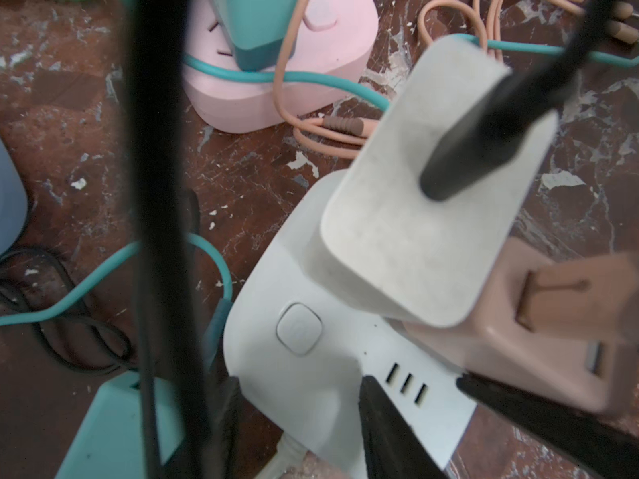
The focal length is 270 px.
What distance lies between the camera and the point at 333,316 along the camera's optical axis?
0.335 ft

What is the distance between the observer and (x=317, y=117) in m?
0.149

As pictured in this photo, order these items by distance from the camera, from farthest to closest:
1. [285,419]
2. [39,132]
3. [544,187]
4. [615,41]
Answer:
[615,41] > [544,187] > [39,132] > [285,419]

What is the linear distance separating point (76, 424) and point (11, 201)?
0.093m

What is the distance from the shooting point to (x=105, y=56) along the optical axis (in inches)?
5.27

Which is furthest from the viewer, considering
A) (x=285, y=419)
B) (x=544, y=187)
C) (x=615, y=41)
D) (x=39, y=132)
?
(x=615, y=41)

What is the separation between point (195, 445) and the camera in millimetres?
62

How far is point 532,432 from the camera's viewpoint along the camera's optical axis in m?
0.069

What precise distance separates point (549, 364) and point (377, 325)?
0.169 feet

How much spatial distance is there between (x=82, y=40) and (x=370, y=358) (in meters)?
0.202

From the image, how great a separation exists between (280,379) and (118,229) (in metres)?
0.100

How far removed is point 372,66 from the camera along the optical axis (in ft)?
0.523

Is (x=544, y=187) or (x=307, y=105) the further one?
(x=544, y=187)

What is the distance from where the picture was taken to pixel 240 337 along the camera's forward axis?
0.097m

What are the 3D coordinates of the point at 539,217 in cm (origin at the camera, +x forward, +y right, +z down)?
(16.1, 12.4, -1.1)

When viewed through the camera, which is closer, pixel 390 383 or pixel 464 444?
pixel 390 383

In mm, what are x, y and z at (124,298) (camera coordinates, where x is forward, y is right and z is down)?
(118, -90, 25)

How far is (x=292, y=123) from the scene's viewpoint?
129 mm

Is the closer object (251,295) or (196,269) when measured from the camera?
(251,295)

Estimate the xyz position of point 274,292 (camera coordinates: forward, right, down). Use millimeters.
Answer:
(101, -17, 19)

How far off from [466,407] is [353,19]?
0.528 ft

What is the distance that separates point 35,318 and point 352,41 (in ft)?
0.567

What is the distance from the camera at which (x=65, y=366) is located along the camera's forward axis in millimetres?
108
